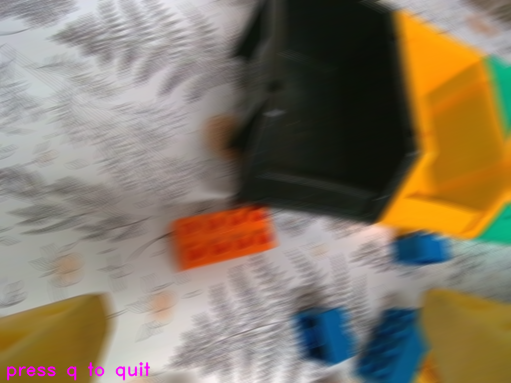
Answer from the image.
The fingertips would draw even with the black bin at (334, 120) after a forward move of 9.2 inches.
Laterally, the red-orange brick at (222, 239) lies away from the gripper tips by 1.0 inches left.
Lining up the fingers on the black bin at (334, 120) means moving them 2.8 inches right and 0.1 inches up.
